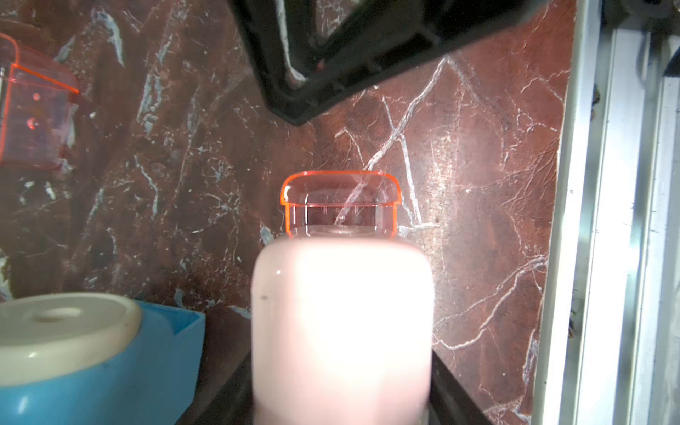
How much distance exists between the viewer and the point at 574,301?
0.142 meters

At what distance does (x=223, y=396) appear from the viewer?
7.0cm

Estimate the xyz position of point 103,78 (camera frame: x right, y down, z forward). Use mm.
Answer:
(-150, -79, 150)

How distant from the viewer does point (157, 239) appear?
14.7 cm

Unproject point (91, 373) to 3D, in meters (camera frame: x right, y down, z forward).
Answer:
(-0.082, 0.050, 0.078)

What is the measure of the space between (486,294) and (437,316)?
32 millimetres

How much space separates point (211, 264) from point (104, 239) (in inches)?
2.70

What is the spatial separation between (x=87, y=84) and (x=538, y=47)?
0.933ft

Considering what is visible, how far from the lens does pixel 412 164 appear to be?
0.146m

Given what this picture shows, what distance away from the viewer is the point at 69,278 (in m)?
0.147

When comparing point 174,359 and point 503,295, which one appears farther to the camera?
point 503,295

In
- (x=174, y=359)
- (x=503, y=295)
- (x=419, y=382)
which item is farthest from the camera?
(x=503, y=295)

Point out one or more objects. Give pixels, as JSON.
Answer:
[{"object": "held sharpener", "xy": [342, 323]}, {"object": "tray", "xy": [340, 202]}]

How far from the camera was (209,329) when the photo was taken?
14.5 cm

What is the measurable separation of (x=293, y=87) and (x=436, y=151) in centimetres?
10.0

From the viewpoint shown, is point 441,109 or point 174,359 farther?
point 441,109

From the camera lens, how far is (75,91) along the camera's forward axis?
0.149 meters

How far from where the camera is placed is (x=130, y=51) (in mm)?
151
